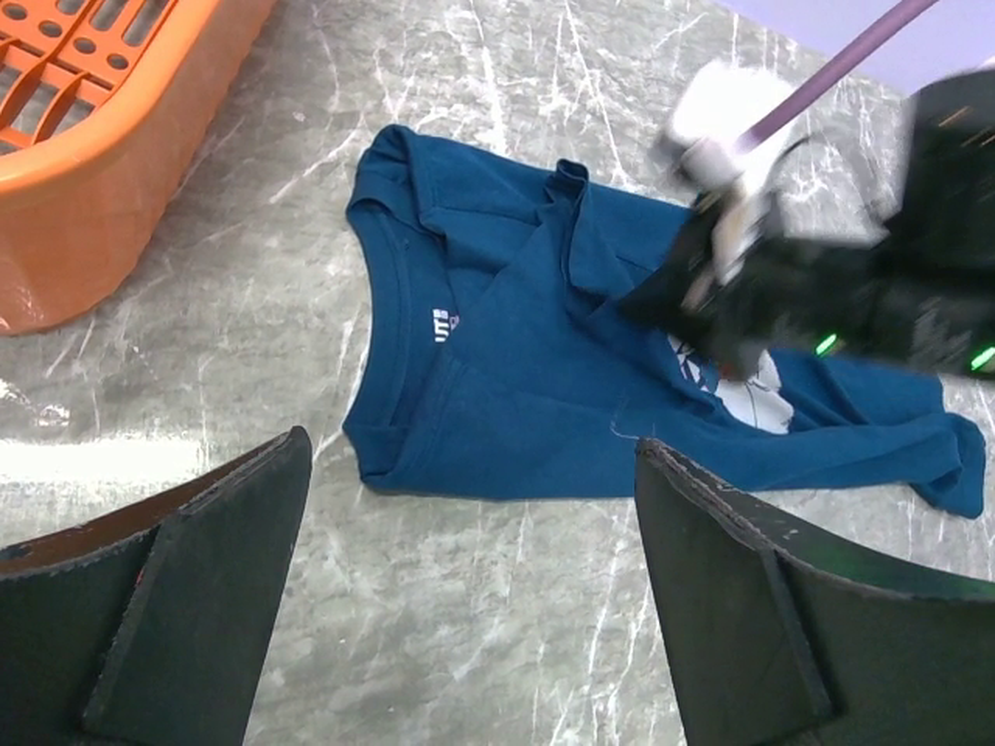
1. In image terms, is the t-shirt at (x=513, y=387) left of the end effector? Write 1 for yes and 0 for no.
0
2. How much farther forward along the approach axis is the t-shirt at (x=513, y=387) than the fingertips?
16 cm
